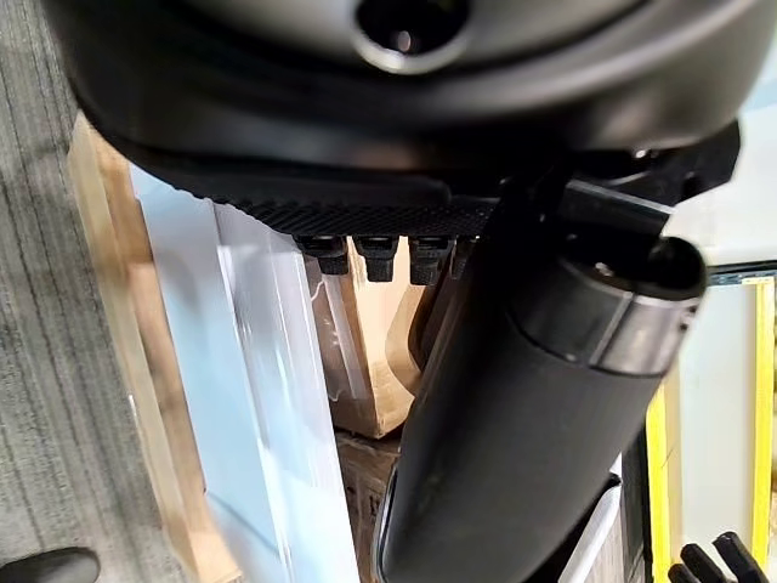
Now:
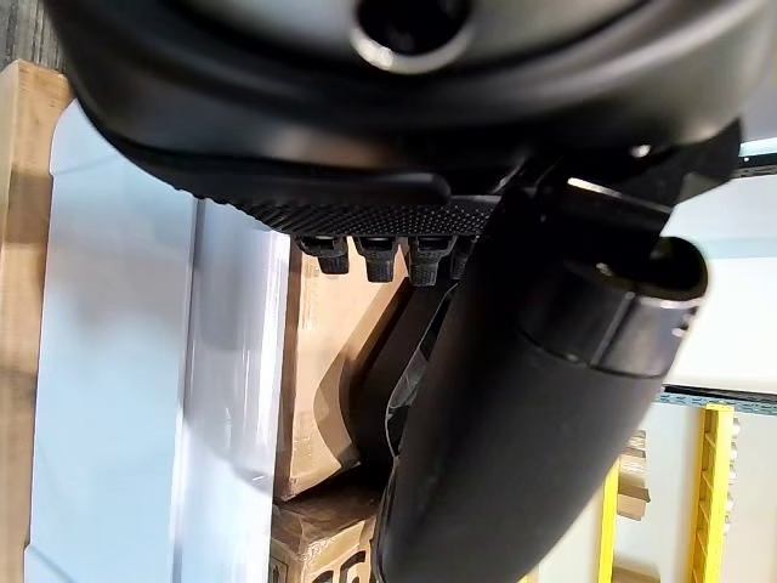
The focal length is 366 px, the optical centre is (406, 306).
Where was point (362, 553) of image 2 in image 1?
hidden
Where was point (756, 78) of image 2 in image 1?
on the gripper
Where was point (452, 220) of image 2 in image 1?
on the gripper
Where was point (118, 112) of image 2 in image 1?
on the gripper
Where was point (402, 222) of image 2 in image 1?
on the gripper
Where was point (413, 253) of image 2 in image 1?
on the gripper
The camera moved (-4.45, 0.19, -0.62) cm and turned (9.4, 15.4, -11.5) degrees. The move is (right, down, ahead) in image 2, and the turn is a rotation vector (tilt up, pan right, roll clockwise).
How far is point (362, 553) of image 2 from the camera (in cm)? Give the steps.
Same point in image 1: hidden, so can't triangulate
Estimated depth ~ 23.6 cm
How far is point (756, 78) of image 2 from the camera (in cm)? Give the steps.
Same point in image 1: it moves with the camera, so can't triangulate
Estimated depth ~ 4.5 cm
